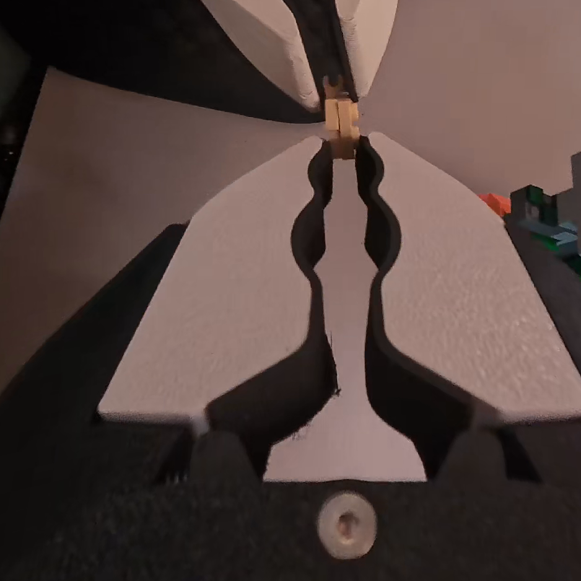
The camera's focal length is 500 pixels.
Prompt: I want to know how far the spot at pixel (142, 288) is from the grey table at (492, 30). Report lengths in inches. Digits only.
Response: 13.7

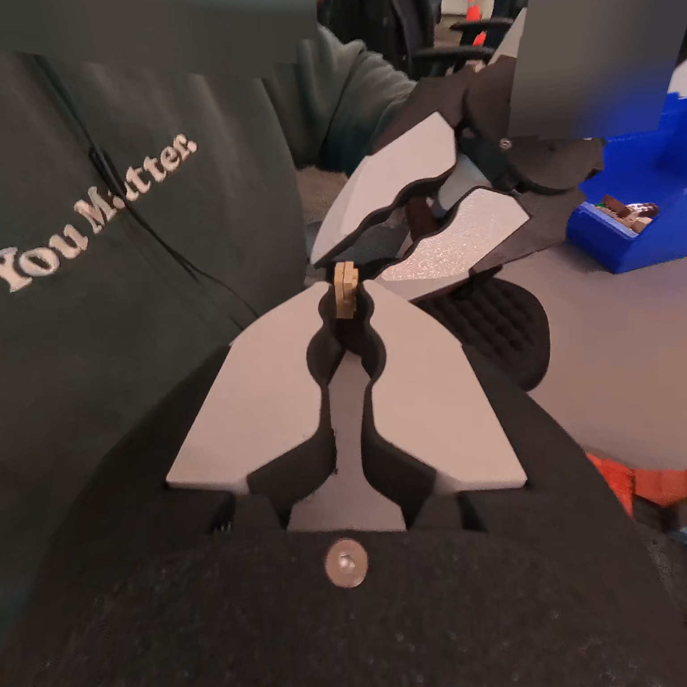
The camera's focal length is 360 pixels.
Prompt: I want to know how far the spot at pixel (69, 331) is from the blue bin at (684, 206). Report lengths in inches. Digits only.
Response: 17.7

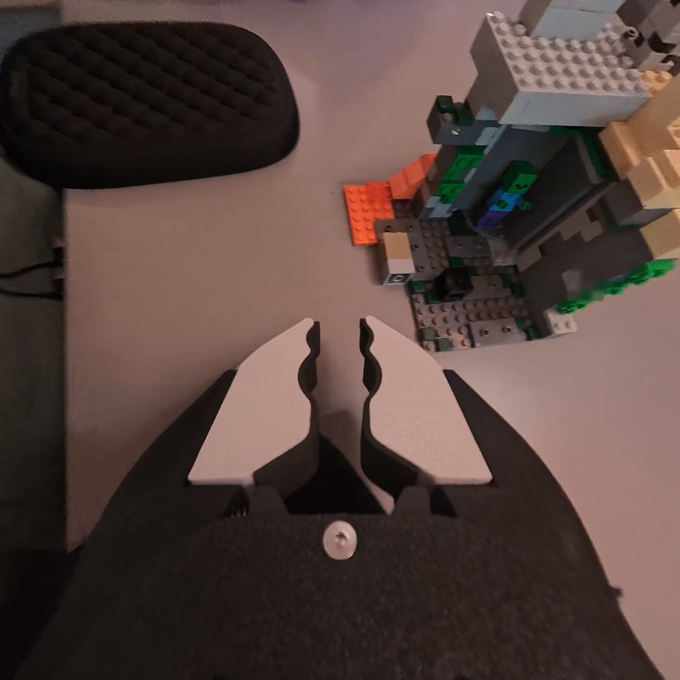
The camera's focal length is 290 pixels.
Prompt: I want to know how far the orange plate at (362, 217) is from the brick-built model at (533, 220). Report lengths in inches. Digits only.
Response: 4.3

